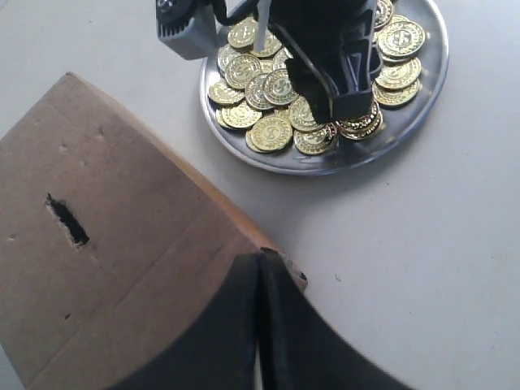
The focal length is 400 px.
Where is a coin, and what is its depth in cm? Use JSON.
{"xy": [244, 67], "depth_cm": 35.7}
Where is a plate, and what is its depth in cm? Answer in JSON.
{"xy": [403, 121], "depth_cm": 29.9}
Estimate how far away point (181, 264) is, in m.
0.201
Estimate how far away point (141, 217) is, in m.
0.218
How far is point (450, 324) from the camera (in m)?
0.248
